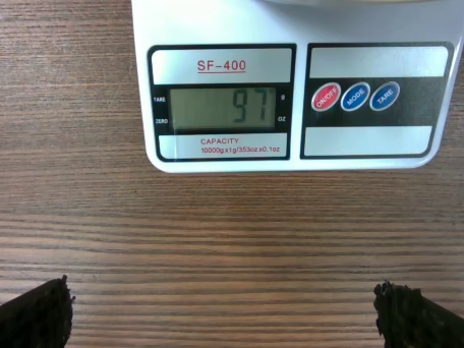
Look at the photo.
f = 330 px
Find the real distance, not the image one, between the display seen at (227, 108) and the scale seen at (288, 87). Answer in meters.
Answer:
0.031
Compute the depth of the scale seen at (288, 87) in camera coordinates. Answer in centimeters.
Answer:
15.7
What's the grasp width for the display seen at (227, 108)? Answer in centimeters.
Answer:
1.9
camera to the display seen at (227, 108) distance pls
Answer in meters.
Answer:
0.160
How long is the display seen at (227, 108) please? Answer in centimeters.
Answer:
5.0
